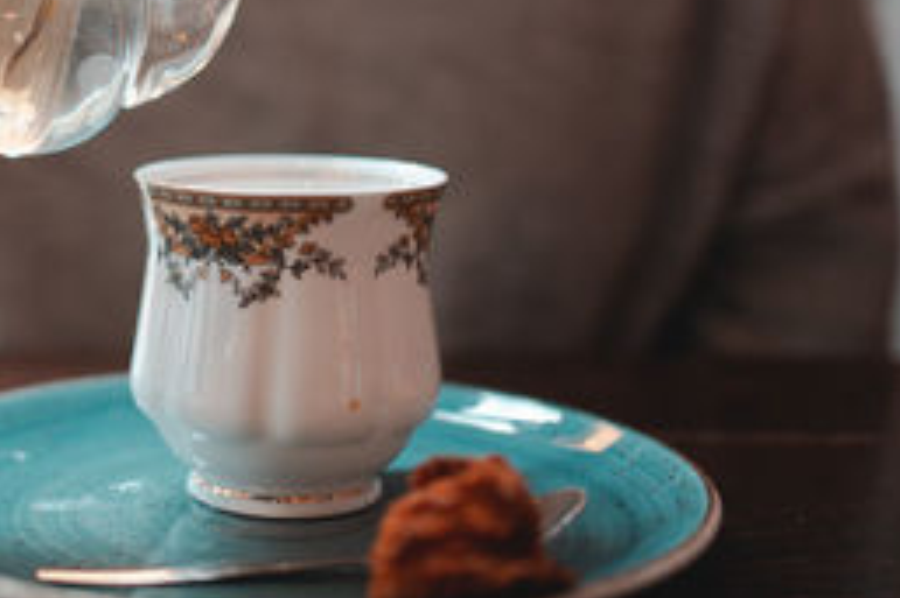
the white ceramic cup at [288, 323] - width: 7 centimetres
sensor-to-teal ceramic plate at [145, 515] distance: 58 centimetres
